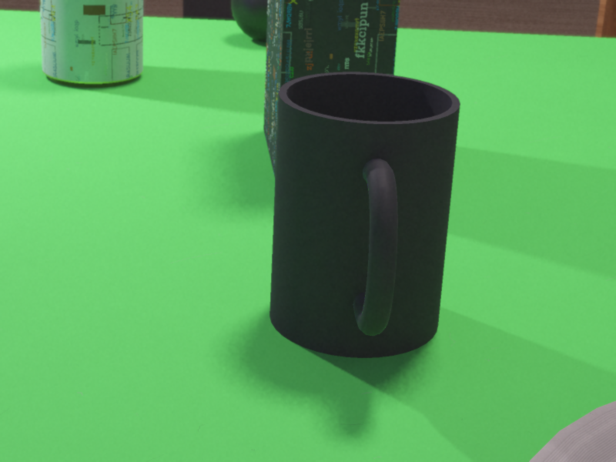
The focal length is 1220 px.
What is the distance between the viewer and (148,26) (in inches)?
37.46

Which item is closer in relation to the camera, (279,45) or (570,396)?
(570,396)

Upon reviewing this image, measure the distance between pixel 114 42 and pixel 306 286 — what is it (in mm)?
365

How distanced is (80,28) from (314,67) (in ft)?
0.713

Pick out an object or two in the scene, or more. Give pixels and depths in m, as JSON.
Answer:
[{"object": "mug", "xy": [338, 212], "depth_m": 0.448}]

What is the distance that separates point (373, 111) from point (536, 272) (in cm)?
11.5

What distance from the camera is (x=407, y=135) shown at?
17.24 inches

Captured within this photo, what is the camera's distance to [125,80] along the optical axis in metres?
0.794

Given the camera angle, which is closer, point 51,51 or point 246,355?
point 246,355

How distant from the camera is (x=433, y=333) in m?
0.488

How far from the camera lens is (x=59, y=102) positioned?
756mm

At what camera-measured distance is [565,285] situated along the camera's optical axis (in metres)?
0.541

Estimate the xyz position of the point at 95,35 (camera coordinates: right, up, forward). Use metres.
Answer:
(-0.134, 0.123, 0.772)

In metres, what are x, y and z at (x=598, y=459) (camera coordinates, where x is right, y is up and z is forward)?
(0.090, -0.070, 0.377)

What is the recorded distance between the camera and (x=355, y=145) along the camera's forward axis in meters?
0.437

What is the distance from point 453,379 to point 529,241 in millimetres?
147

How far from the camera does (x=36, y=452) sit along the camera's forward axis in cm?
40.0
